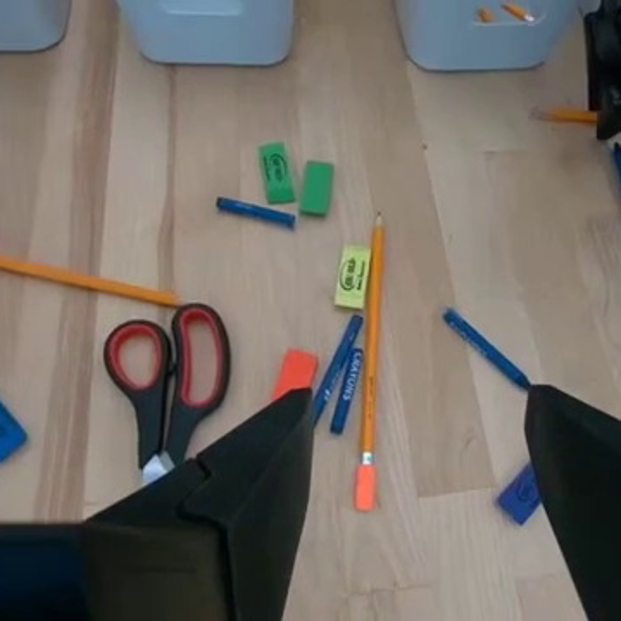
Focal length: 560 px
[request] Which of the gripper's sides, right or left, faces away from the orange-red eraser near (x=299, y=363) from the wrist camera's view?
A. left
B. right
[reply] B. right
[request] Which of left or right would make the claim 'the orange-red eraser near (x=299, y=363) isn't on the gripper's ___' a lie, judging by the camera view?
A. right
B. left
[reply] B. left
